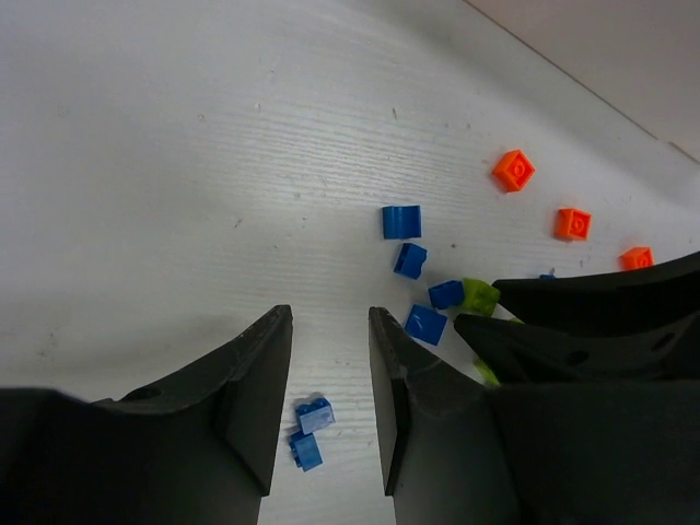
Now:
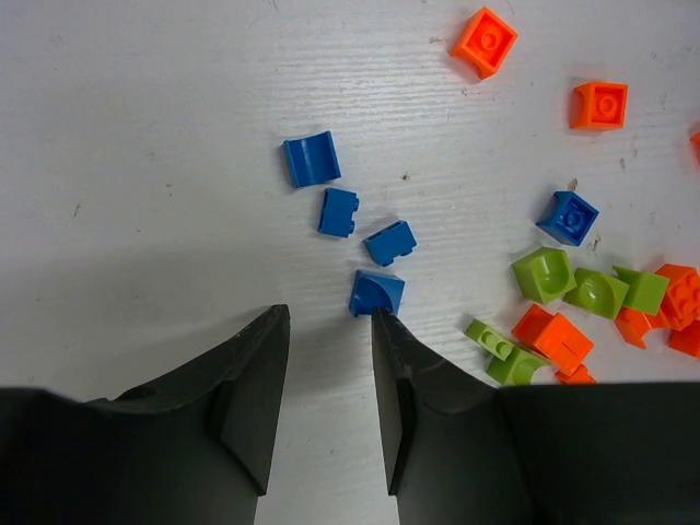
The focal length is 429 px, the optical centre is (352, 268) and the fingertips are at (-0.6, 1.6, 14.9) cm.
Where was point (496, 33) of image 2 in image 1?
[522, 166]
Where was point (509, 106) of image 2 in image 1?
[521, 213]
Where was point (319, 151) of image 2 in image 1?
[409, 217]
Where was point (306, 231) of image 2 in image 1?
[387, 269]
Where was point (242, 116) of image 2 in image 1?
[360, 182]
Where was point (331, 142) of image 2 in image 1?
[419, 213]
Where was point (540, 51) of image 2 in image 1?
[543, 182]
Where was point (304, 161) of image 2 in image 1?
[398, 221]
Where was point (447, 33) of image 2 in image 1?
[492, 159]
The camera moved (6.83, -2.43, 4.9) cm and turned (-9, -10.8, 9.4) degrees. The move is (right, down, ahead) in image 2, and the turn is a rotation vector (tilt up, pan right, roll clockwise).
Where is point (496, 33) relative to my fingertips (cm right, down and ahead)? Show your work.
In image 1: (522, 166)
Lens distortion: small
With the camera's turn undone = (522, 166) rotated by (9, 10.8, -9.4) degrees = (609, 38)
Parallax in x = 609 - 496 = 113 px
Pixels from centre = 609 - 352 = 257 px
Depth = (focal length * move right - pixels from centre * move ahead) / parallax = (429 * 6.83 - 257 * 4.9) / 113 = (2930.07 - 1259.3) / 113 = 1670.77 / 113 = 14.8 cm
Right of the camera = (x - centre x) * depth / focal length = (496 - 352) * 14.8 / 429 = 5.0 cm
Down from the camera = (y - centre y) * depth / focal length = (33 - 268) * 14.8 / 429 = -8.1 cm
From the fingertips = (right, down, depth) - fingertips = (5.0, -8.1, 14.8) - (-0.6, 1.6, 14.9) = (5.6, -9.7, -0.1) cm
Would closing now pinch that exact spot? no
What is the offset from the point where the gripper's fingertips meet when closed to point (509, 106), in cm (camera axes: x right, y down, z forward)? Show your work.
In image 1: (521, 213)
Lens distortion: small
With the camera's turn undone = (521, 213) rotated by (9, 10.8, -9.4) degrees = (613, 95)
Parallax in x = 613 - 509 = 104 px
Pixels from centre = 613 - 352 = 261 px
Depth = (focal length * move right - pixels from centre * move ahead) / parallax = (429 * 6.83 - 261 * 4.9) / 104 = (2930.07 - 1278.9) / 104 = 1651.17 / 104 = 15.9 cm
Right of the camera = (x - centre x) * depth / focal length = (509 - 352) * 15.9 / 429 = 5.8 cm
Down from the camera = (y - centre y) * depth / focal length = (106 - 268) * 15.9 / 429 = -6.0 cm
From the fingertips = (right, down, depth) - fingertips = (5.8, -6.0, 15.9) - (-0.6, 1.6, 14.9) = (6.4, -7.6, 1.0) cm
Would closing now pinch that exact spot? no
